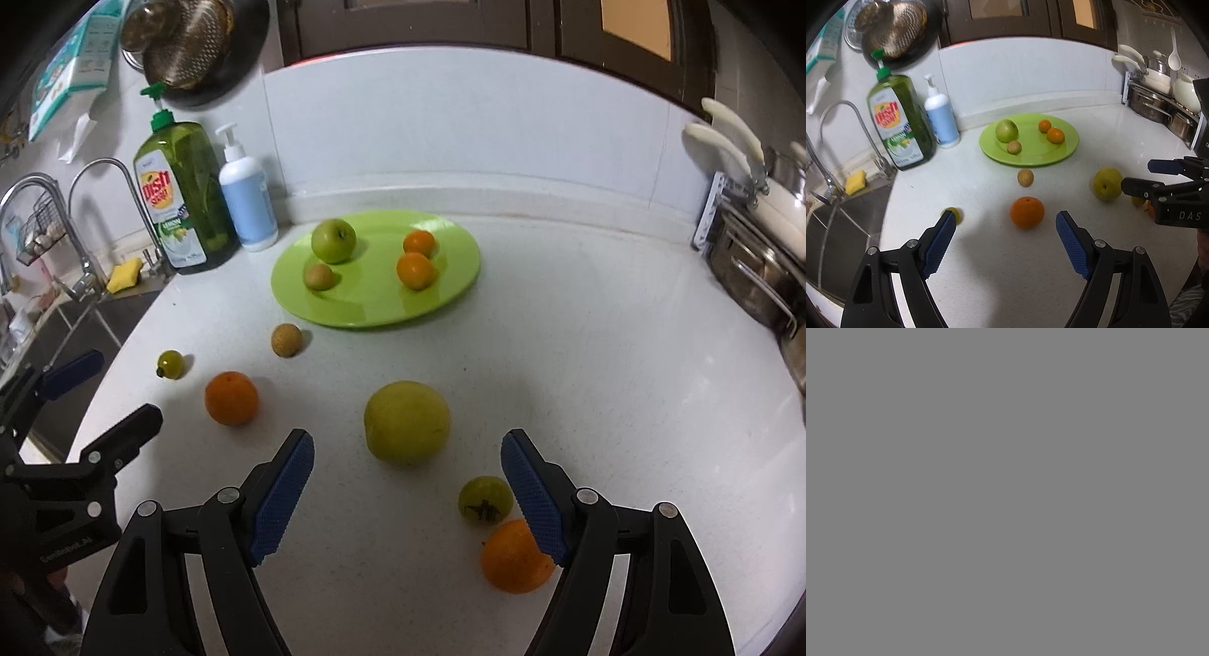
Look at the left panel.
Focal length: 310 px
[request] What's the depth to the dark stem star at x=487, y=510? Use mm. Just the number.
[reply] 140
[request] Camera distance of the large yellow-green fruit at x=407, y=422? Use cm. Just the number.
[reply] 15.9
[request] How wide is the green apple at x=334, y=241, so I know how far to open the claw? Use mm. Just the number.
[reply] 50
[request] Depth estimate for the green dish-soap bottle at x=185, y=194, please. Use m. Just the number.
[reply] 0.282
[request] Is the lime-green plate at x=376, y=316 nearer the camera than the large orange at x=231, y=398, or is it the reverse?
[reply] large orange
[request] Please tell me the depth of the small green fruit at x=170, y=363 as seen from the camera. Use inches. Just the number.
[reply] 9.0
